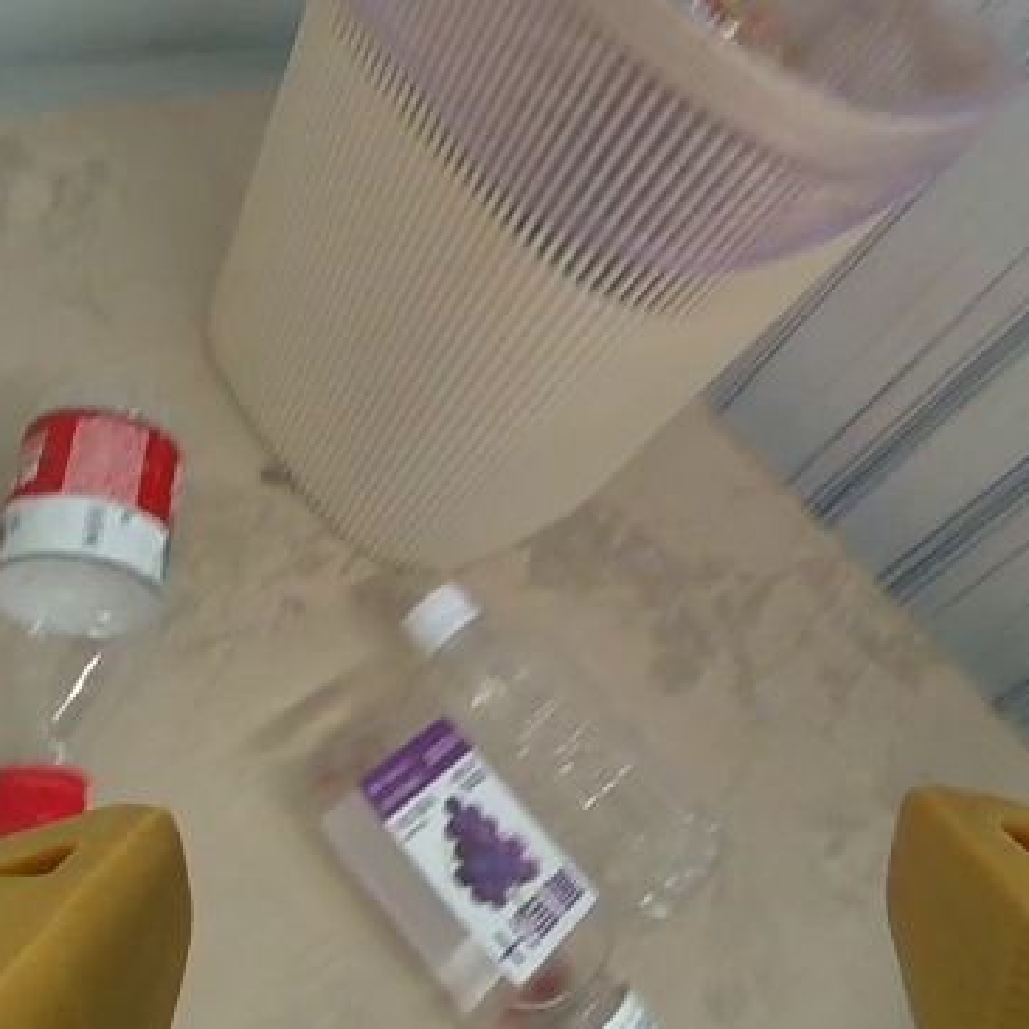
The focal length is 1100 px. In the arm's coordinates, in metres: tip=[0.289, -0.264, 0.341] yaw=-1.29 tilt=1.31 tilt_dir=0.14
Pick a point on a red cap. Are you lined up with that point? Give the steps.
Red cap: at (29, 794)
Where the gripper would land if lowered straight down: below the picture
Error right in the picture ≈ -0.034 m
Error up in the picture ≈ 0.132 m
Picture right, in the arm's axes = (cos(yaw), sin(yaw)) = (cos(-1.29), sin(-1.29)) = (0.277, -0.961)
Picture up, in the arm's axes = (-sin(yaw), cos(yaw)) = (0.961, 0.277)
Move = error right × picture right + error up × picture up = -0.034 × (0.277, -0.961) + 0.132 × (0.961, 0.277) = (0.117, 0.069) m
Goal = tip + move = (0.289, -0.264) + (0.117, 0.069) = (0.406, -0.195) m
Distance to move = √(0.117² + 0.069²) = 0.136 m
Lined up (within 0.02 m)? 0.136 ≥ 0.02, so no
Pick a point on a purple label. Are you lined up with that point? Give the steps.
Purple label: at (423, 760)
Where the gripper would land if lowered straight down: below the picture
Error right in the picture ≈ 0.099 m
Error up in the picture ≈ 0.181 m
Picture right, in the arm's axes = (cos(yaw), sin(yaw)) = (cos(-1.29), sin(-1.29)) = (0.277, -0.961)
Picture up, in the arm's axes = (-sin(yaw), cos(yaw)) = (0.961, 0.277)
Move = error right × picture right + error up × picture up = 0.099 × (0.277, -0.961) + 0.181 × (0.961, 0.277) = (0.201, -0.045) m
Goal = tip + move = (0.289, -0.264) + (0.201, -0.045) = (0.490, -0.309) m
Distance to move = √(0.201² + (-0.045)²) = 0.206 m
Lined up (within 0.02 m)? 0.206 ≥ 0.02, so no
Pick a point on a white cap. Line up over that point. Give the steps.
White cap: at (448, 611)
Where the gripper would land if lowered straight down: below the picture
Error right in the picture ≈ 0.103 m
Error up in the picture ≈ 0.251 m
Picture right, in the arm's axes = (cos(yaw), sin(yaw)) = (cos(-1.29), sin(-1.29)) = (0.277, -0.961)
Picture up, in the arm's axes = (-sin(yaw), cos(yaw)) = (0.961, 0.277)
Move = error right × picture right + error up × picture up = 0.103 × (0.277, -0.961) + 0.251 × (0.961, 0.277) = (0.270, -0.029) m
Goal = tip + move = (0.289, -0.264) + (0.270, -0.029) = (0.559, -0.293) m
Distance to move = √(0.270² + (-0.029)²) = 0.272 m
Already lined up (within 0.02 m)? 0.272 ≥ 0.02, so no
